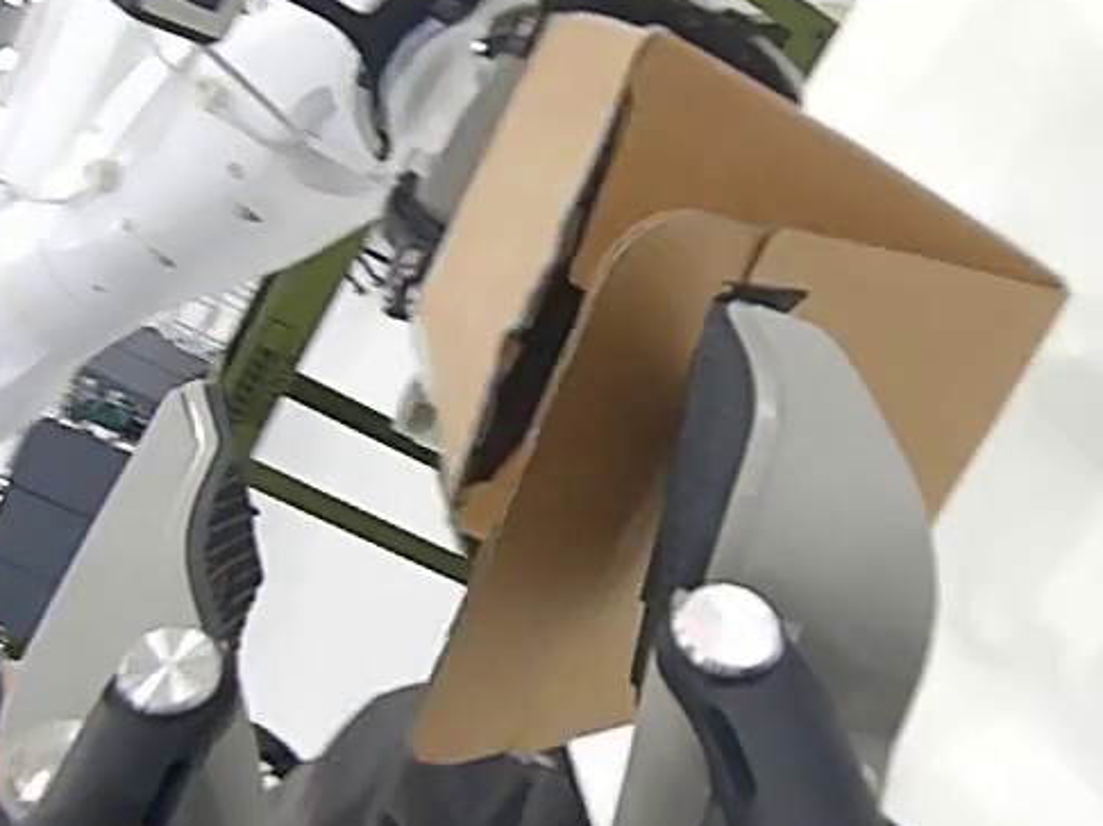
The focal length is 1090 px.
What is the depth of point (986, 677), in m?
0.32
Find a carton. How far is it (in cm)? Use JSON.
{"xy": [568, 450], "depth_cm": 14.6}
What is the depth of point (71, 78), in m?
5.95
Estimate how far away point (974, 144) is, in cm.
42.9
